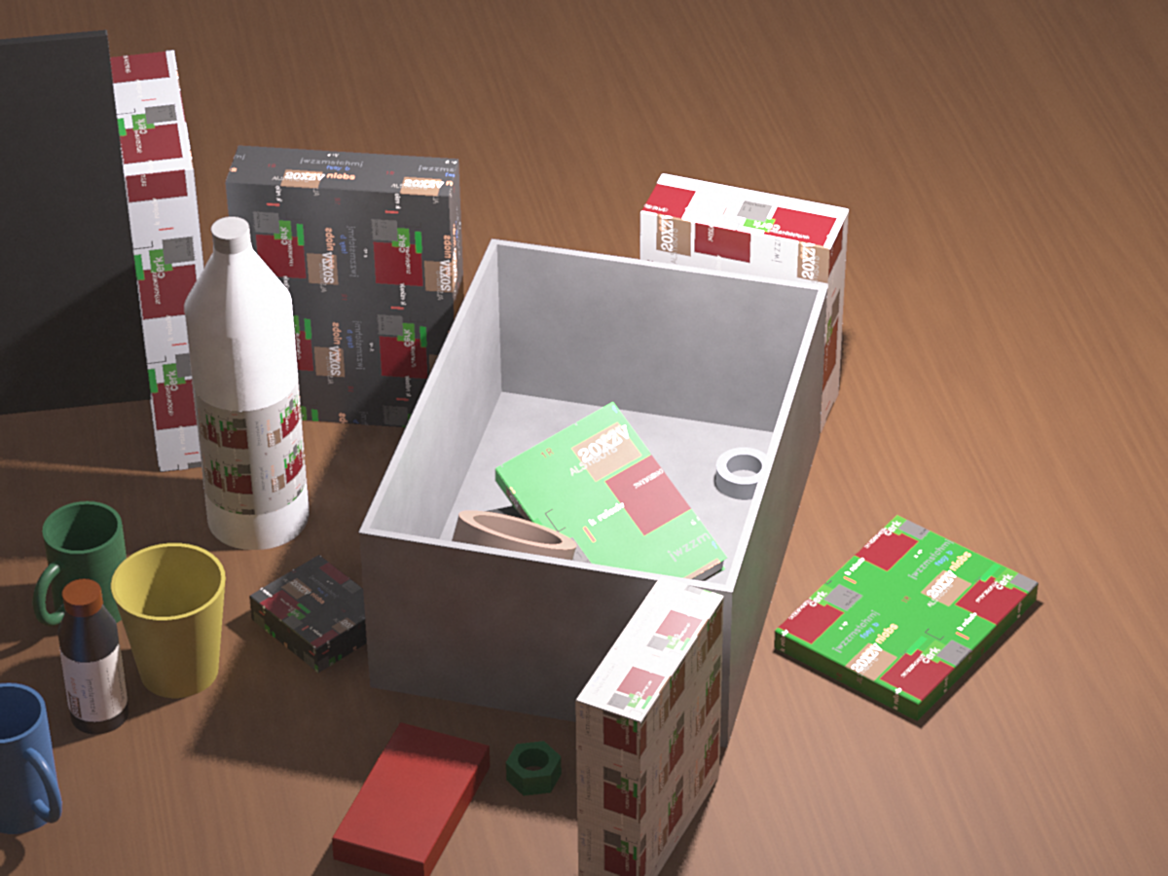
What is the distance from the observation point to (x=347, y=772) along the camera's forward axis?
101.21 inches

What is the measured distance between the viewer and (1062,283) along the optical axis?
3.058 meters

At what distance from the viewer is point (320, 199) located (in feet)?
9.014

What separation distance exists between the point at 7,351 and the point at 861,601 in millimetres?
742

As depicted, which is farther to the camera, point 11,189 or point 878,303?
point 878,303

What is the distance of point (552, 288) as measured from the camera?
2.844 meters

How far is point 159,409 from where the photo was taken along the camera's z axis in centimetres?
281.1

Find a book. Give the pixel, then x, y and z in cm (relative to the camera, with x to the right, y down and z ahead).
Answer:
(610, 500), at (2.3, 5.3, 271.0)

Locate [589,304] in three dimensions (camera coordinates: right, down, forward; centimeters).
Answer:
(0.5, -11.8, 284.5)

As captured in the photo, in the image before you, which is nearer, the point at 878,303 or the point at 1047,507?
the point at 1047,507

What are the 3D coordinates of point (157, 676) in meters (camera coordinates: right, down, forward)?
(-0.347, 0.195, 2.620)

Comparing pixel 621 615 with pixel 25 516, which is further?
pixel 25 516

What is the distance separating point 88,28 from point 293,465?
33.89 inches

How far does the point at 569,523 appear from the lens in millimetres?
2699

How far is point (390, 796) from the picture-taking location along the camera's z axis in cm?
251.4

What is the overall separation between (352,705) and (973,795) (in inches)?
20.01

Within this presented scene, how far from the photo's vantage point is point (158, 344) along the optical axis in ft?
9.074

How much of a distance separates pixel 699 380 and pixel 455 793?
0.524m
